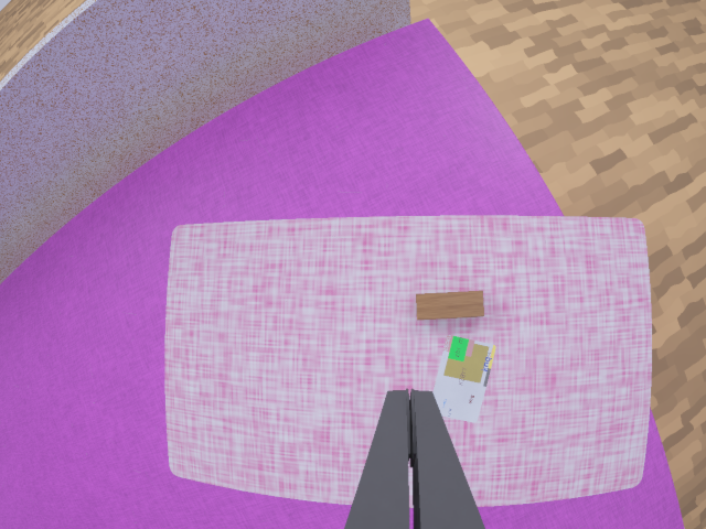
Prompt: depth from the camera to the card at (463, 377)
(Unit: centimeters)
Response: 38.7 cm.

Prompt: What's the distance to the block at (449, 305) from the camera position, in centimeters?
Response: It's roughly 38.3 cm from the lens.

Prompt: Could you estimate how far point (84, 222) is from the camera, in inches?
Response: Depth: 20.0 in.

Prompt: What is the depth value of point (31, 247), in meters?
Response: It's 0.621 m away.

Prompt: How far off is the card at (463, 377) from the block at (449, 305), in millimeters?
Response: It comes to 79 mm.

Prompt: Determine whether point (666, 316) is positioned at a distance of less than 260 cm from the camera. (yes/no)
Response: Yes.

